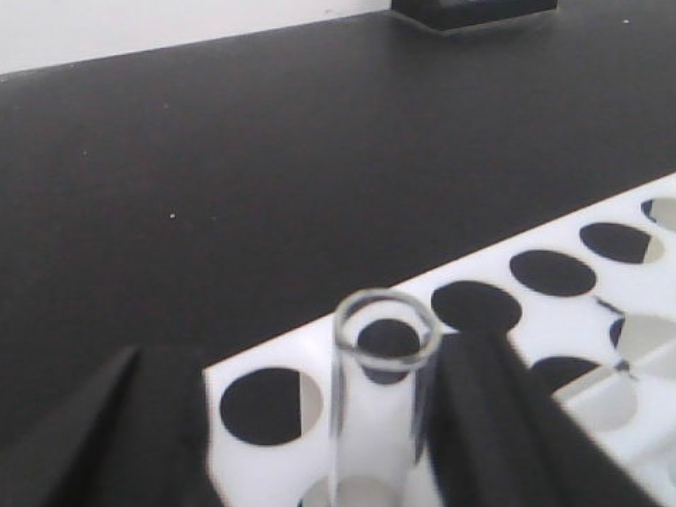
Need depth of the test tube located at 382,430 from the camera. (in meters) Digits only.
0.101
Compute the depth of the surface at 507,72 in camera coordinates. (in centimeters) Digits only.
57.3
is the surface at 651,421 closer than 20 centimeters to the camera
Yes.
